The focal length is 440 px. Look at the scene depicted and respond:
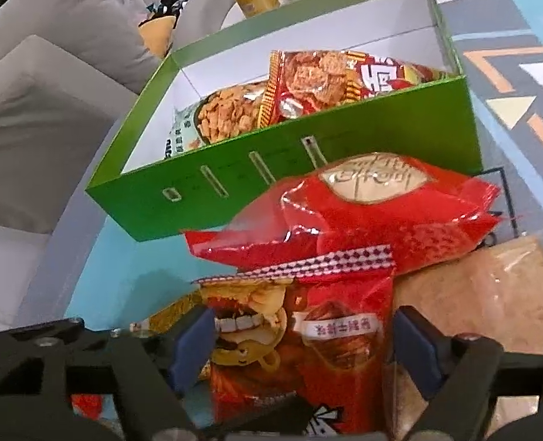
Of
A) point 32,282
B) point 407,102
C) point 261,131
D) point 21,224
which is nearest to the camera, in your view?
point 407,102

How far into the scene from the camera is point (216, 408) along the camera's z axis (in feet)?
0.58

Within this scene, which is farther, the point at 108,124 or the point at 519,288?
the point at 108,124

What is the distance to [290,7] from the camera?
38.3 centimetres

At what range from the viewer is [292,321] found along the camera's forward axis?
0.17m

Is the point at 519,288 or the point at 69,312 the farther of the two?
the point at 69,312

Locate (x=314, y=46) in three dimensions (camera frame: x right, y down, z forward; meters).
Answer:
(0.041, -0.173, 0.408)

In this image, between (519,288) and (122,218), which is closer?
(519,288)

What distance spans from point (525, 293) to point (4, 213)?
0.97 meters

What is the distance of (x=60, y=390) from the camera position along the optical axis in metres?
0.07

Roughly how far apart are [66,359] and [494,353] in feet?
0.30

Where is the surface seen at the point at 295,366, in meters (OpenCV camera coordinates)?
(0.009, 0.057, 0.165)

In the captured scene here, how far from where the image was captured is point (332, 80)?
10.48 inches

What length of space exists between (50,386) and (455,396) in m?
0.07

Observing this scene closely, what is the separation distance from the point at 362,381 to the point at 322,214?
6.6cm

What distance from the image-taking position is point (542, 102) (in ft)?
0.81

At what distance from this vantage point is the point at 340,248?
0.541ft

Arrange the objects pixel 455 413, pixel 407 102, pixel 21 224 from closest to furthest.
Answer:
pixel 455 413 < pixel 407 102 < pixel 21 224

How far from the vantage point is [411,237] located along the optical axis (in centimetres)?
15.4

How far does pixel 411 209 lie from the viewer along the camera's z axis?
0.15 metres

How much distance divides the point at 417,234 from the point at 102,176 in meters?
0.26

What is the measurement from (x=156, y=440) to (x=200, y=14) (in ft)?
3.11

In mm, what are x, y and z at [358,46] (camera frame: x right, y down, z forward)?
(84, -171, 398)
